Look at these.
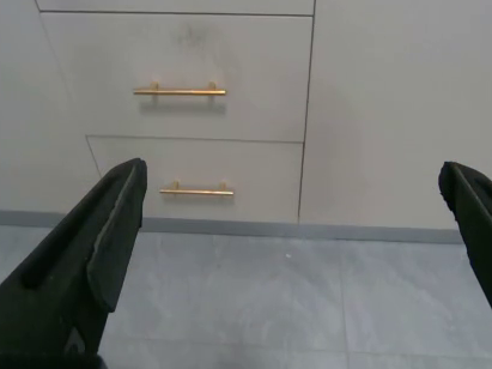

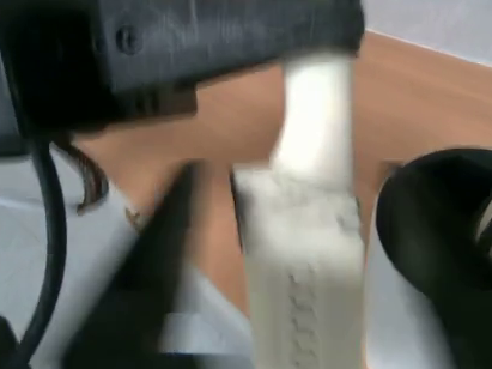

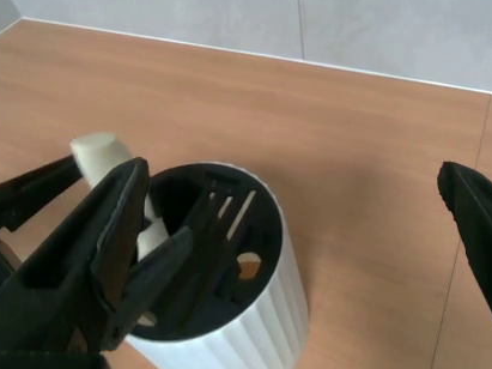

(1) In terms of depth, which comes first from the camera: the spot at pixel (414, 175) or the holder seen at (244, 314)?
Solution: holder seen at (244, 314)
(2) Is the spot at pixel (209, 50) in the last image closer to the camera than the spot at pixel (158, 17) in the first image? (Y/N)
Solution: N
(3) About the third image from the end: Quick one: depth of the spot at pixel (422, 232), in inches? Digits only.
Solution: 35.9
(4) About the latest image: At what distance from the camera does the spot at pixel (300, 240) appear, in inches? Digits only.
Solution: 19.9
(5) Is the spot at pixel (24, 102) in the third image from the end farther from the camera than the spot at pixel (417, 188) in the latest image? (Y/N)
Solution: Y
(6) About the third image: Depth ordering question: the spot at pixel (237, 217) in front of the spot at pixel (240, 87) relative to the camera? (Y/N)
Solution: Y
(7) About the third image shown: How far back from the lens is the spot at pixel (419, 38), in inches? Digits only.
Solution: 22.5
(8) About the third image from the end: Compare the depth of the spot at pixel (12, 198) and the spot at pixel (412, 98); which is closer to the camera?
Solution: spot at pixel (412, 98)
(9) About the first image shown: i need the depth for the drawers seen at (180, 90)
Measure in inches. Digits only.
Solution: 25.7
